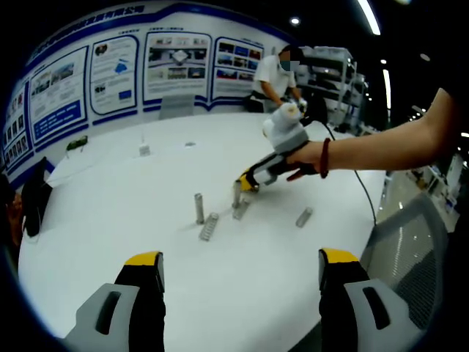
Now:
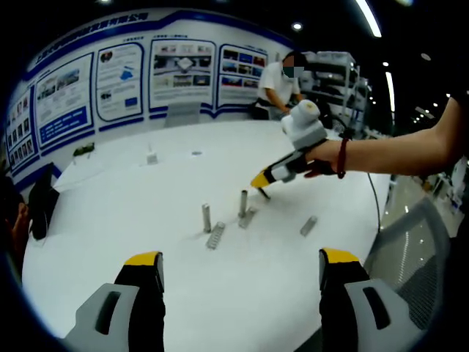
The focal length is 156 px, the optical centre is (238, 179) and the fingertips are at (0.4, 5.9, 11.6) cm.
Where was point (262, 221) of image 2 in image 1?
[257, 212]
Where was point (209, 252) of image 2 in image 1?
[202, 244]
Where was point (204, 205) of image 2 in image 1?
[197, 195]
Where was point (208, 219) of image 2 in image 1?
[201, 210]
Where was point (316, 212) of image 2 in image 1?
[311, 203]
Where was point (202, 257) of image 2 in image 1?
[196, 249]
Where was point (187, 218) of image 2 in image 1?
[179, 209]
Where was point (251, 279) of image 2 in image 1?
[247, 273]
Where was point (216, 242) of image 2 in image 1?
[209, 234]
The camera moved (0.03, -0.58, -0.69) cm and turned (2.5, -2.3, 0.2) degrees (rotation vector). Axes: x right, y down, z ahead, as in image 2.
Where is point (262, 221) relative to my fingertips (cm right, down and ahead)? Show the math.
Same point in image 1: (257, 212)
Lens distortion: small
Without the rotation = (257, 212) rotated by (-2.5, 2.3, -0.2) degrees = (264, 219)
Disparity in x = 264 − 262 = 2 px, too small to triangulate
Depth ≈ 29.3 cm
Right of the camera ≈ 4.7 cm
Down from the camera ≈ 8.0 cm
Offset = (right, down, depth) − fingertips = (4.7, 8.0, 29.3) − (0.4, 5.9, 11.6) = (4.3, 2.1, 17.7) cm
Would the fingertips close on that exact spot? no
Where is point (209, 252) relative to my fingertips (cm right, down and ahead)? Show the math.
Same point in image 1: (202, 244)
Lens distortion: small
Without the rotation = (202, 244) rotated by (-2.5, 2.3, -0.2) degrees = (208, 252)
Disparity in x = 208 − 209 = -1 px, too small to triangulate
Depth ≈ 22.4 cm
Right of the camera ≈ -4.6 cm
Down from the camera ≈ 11.5 cm
Offset = (right, down, depth) − fingertips = (-4.6, 11.5, 22.4) − (0.4, 5.9, 11.6) = (-5.0, 5.6, 10.8) cm
Would the fingertips close on that exact spot? no
